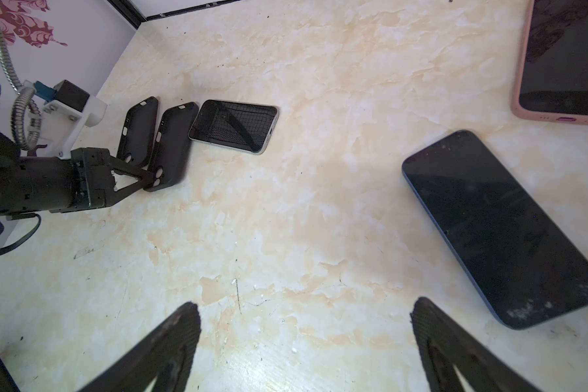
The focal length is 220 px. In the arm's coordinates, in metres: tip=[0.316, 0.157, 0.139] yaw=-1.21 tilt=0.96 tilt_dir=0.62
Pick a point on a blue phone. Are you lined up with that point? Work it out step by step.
Blue phone: at (503, 230)
Spot straight below the gripper: (349, 303)
Offset right in the picture ~ 0.127 m
Offset up in the picture ~ 0.048 m
Picture right, in the arm's axes = (cos(yaw), sin(yaw)) = (cos(-1.21), sin(-1.21)) = (0.353, -0.936)
Picture up, in the arm's axes = (-sin(yaw), cos(yaw)) = (0.936, 0.353)
Move = offset right * picture right + offset up * picture up = 0.127 * (0.353, -0.936) + 0.048 * (0.936, 0.353) = (0.090, -0.102) m
Goal = tip + move = (0.316, 0.157) + (0.090, -0.102) = (0.406, 0.055) m
Length of the move = sqrt(0.090**2 + (-0.102)**2) = 0.136 m
Lined up (within 0.02 m)? 0.136 >= 0.02, so no
